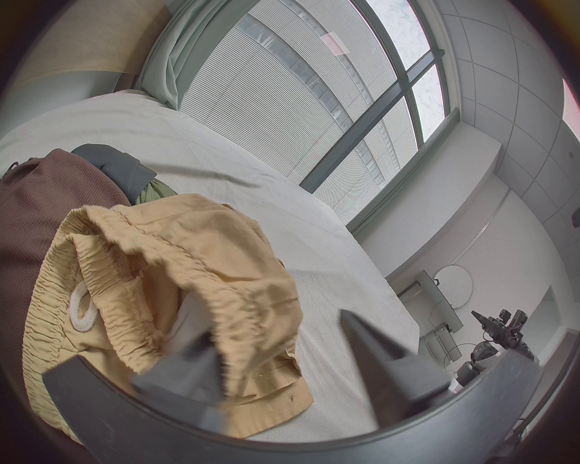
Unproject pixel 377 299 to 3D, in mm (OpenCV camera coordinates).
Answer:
(378, 290, 587)

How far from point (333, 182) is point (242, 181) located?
1.26 meters

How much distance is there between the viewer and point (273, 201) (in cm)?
58.7

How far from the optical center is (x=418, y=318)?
1.73m

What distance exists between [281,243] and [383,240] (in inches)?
76.81

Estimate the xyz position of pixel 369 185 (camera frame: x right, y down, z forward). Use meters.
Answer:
(1.006, -0.596, 1.785)

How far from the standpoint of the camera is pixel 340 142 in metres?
1.33

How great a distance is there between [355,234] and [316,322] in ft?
6.70

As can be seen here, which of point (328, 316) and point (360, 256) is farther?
point (360, 256)

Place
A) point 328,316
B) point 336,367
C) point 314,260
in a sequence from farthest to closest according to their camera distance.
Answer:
point 314,260, point 328,316, point 336,367

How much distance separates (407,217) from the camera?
1720 mm

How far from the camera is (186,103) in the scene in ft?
2.21

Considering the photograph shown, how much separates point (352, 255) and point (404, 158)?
6.118ft

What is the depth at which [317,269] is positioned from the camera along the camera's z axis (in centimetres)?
43.5

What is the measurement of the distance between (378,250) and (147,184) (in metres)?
2.24

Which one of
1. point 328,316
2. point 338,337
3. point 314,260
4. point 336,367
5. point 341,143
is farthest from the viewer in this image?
point 341,143

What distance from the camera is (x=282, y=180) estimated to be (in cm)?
103.2

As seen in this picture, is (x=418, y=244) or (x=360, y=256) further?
(x=418, y=244)

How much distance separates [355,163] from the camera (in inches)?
58.51

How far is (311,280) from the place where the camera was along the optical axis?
0.37 m

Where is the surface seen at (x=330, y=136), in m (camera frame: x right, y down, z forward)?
(0.375, -0.881, 1.266)

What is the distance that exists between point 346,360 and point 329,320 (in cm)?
9.2

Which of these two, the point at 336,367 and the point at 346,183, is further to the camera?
the point at 346,183
